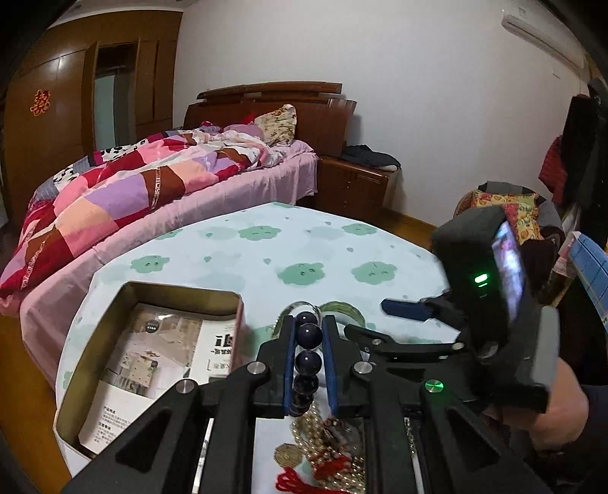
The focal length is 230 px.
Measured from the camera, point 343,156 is 156.6 cm away.
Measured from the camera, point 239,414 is 5.3 cm away.
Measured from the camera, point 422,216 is 174.1 cm away.
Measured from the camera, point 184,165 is 91.5 cm away.
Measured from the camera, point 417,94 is 126.3 cm away.
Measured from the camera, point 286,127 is 153.8 cm away.
